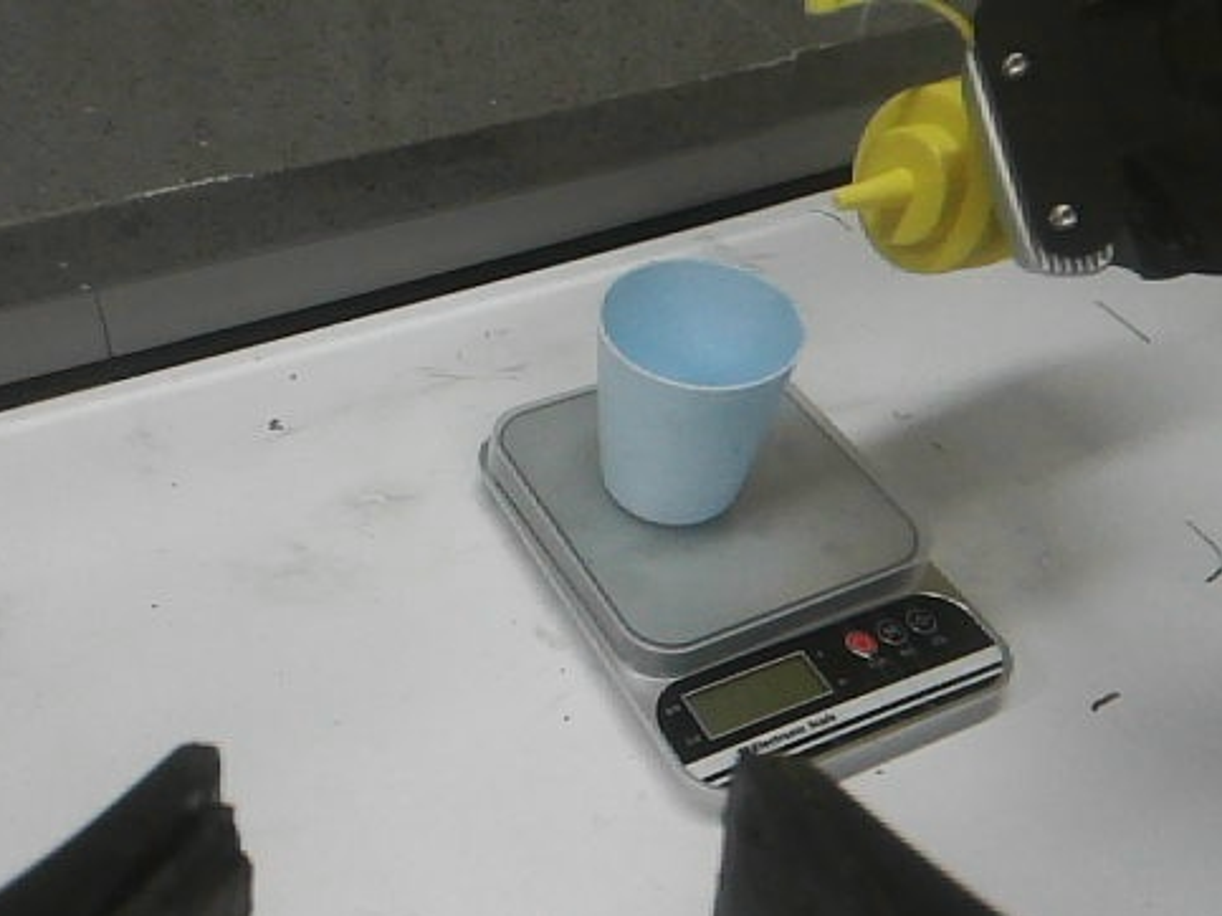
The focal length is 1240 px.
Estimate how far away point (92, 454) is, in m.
0.563
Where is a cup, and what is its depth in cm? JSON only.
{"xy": [699, 393], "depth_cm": 42.6}
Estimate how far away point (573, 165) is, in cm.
63.3
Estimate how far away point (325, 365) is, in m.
0.612
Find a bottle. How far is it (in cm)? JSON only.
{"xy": [917, 191], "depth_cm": 40.1}
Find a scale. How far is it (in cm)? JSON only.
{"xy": [800, 545], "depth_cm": 48.9}
